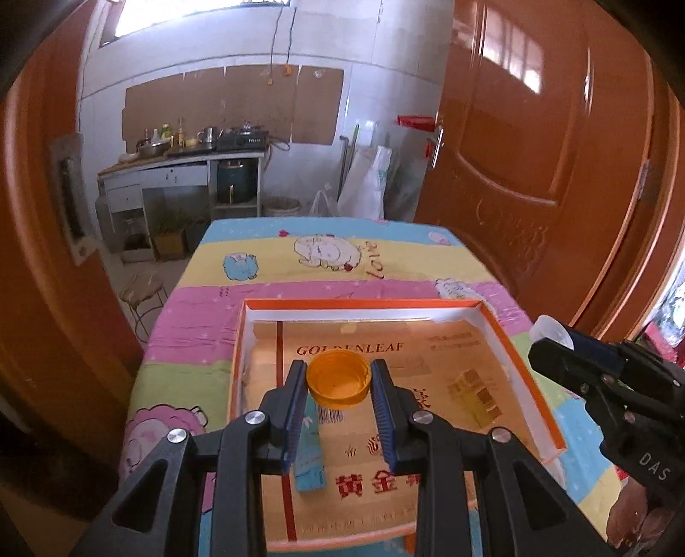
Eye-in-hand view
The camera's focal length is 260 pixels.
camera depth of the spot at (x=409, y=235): 53 cm
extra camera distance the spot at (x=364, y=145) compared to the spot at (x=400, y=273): 148 cm
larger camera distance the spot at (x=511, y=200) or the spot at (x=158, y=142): The spot at (x=158, y=142)
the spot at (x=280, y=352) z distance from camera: 25 cm
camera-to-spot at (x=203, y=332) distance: 26 cm
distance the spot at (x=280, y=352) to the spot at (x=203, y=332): 9 cm
